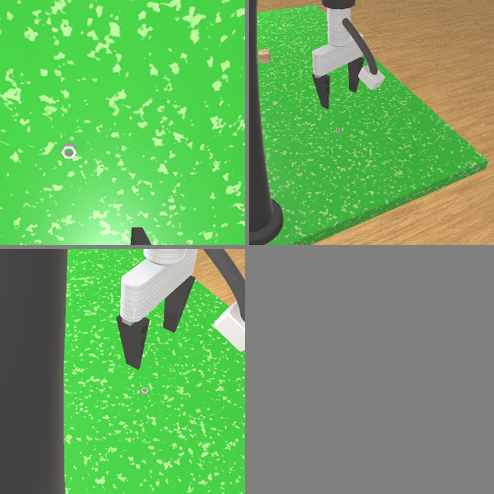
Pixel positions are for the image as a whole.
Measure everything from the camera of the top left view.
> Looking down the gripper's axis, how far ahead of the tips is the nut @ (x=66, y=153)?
Roughly 86 mm
